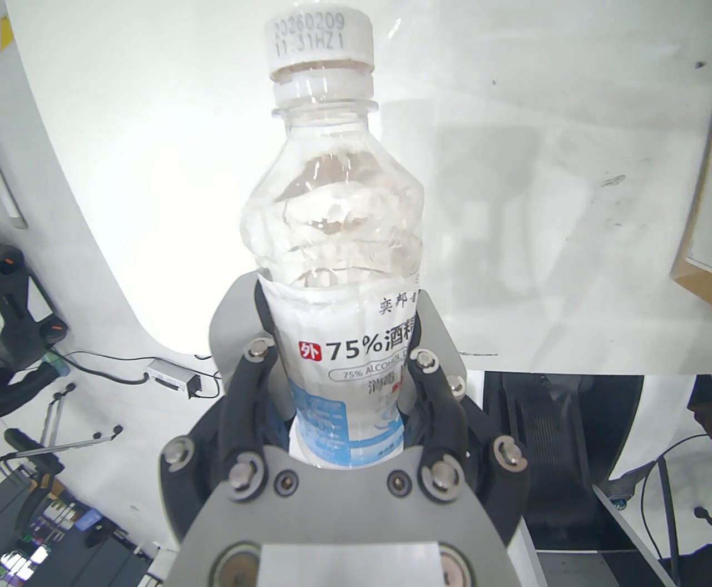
From the camera, how far is the point at (469, 26)?
Options: 261 millimeters | 159 millimeters | 97 millimeters | 429 millimeters
97 millimeters
Let me check the distance from the white table at (528, 138) to the power brick at (173, 374).
Options: 908 millimeters | 1535 millimeters
1535 millimeters
Estimate depth: the power brick at (173, 374).
Options: 693 millimeters | 1256 millimeters
1256 millimeters
I need to know if the point at (69, 164) is closer than 380 millimeters to the camera.
Options: Yes | No
Yes
Is the white table at (528, 138) less than 220 millimeters out from the lens?
Options: Yes | No
Yes
Depth check: which is nearer the camera, the point at (557, 437) or the point at (108, 131)?
Options: the point at (557, 437) | the point at (108, 131)
the point at (108, 131)
Check whether the distance from the camera to the point at (108, 389) is below 3000 millimeters.
Options: Yes | No
Yes
